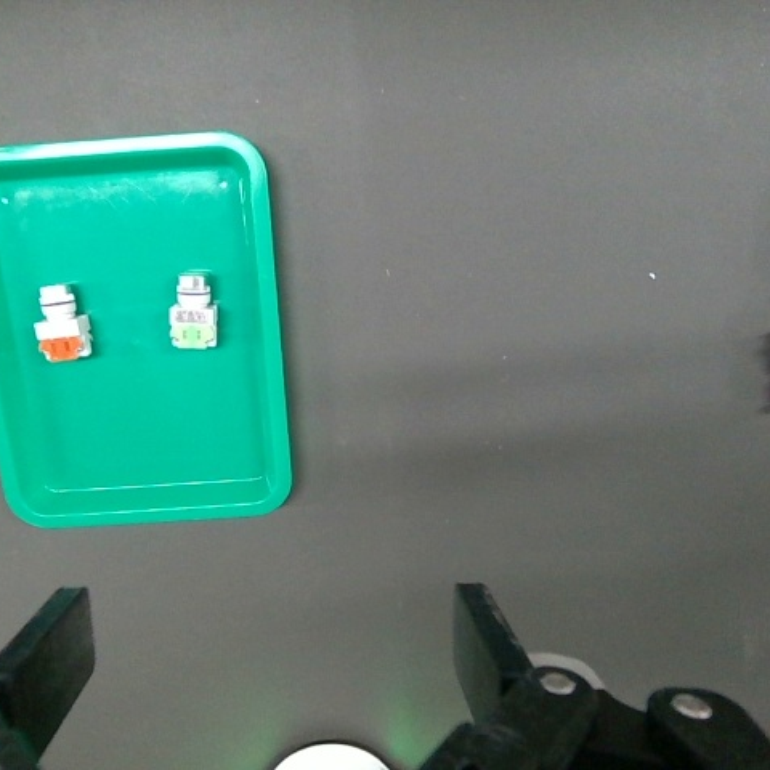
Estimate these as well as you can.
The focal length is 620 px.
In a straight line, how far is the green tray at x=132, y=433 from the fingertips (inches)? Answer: 17.6in
